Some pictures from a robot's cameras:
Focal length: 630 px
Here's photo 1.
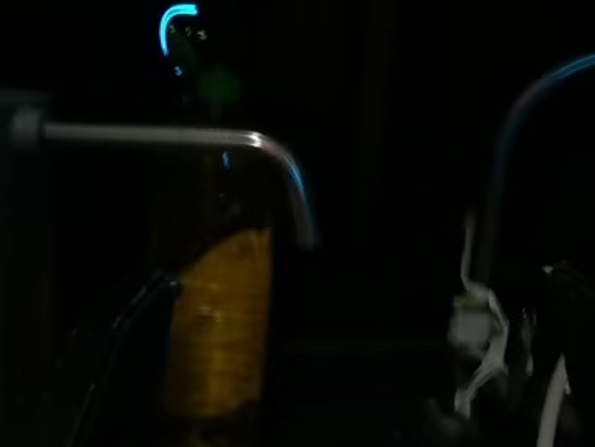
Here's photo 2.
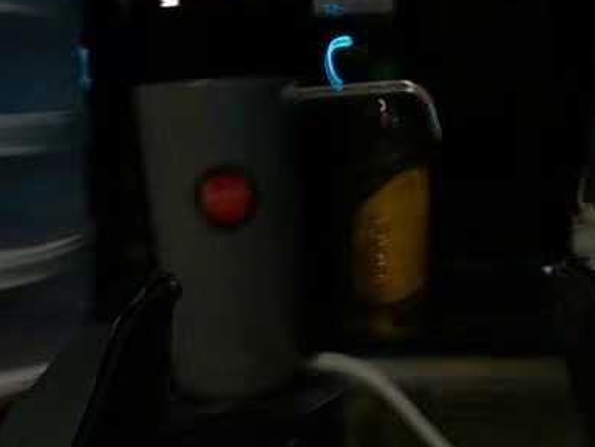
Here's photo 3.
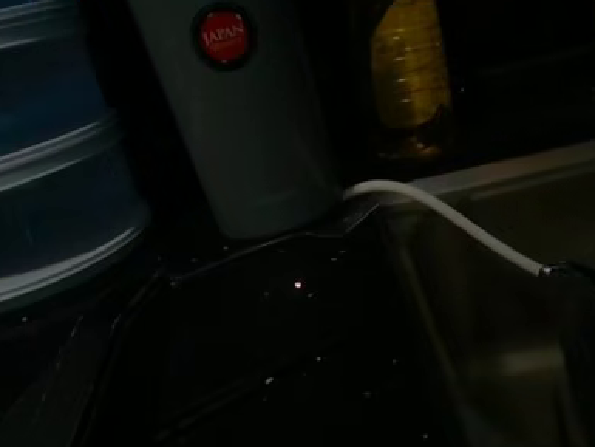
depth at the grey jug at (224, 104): 45 cm.
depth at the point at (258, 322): 38 cm.
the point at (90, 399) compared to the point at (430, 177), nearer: The point at (90, 399).
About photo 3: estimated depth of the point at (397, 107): 61 cm.
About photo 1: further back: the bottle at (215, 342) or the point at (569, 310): The bottle at (215, 342).
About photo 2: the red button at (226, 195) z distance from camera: 45 cm.
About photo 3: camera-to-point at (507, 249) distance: 53 cm.
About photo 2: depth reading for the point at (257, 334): 48 cm.
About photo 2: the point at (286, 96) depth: 46 cm.
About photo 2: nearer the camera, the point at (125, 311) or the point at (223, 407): The point at (125, 311).
